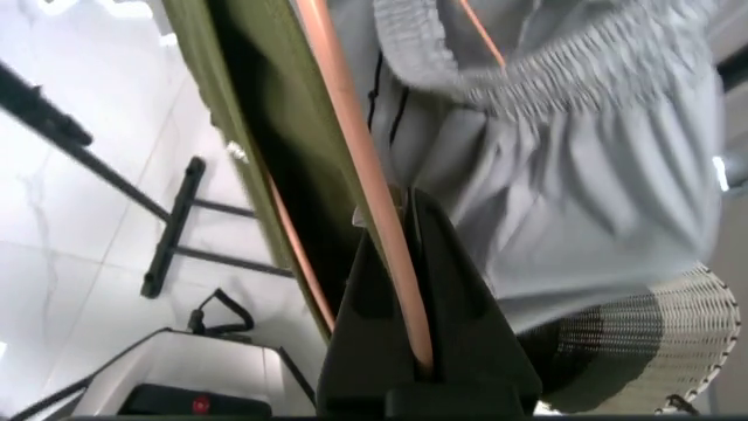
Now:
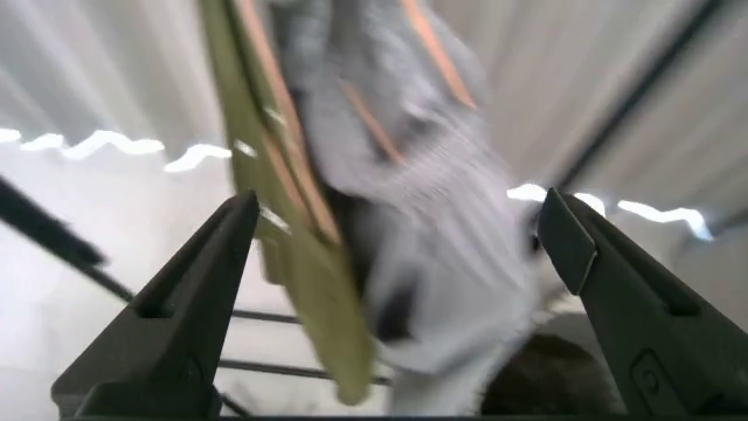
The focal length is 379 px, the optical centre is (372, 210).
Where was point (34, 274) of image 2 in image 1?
[17, 146]
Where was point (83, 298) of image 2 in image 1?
[73, 178]
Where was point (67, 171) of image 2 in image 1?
[43, 31]
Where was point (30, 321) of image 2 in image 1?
[18, 195]
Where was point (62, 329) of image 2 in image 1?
[52, 207]
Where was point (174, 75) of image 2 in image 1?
out of view
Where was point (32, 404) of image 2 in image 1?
[28, 277]
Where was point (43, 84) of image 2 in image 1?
out of view
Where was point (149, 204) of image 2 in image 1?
[140, 82]
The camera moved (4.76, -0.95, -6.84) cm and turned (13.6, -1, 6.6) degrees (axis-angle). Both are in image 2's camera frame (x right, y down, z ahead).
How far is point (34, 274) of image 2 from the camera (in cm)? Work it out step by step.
Match in image 1: (17, 146)
Lens distortion: too large to triangulate
Estimated depth: about 112.5 cm
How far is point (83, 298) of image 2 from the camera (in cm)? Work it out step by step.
Match in image 1: (73, 178)
Lens distortion: small
Without the rotation = (73, 178) rotated by (-13.6, 1, -6.6) degrees = (82, 303)
Disparity in y = 303 - 298 = 5 px, too small to triangulate
Estimated depth: about 110.2 cm
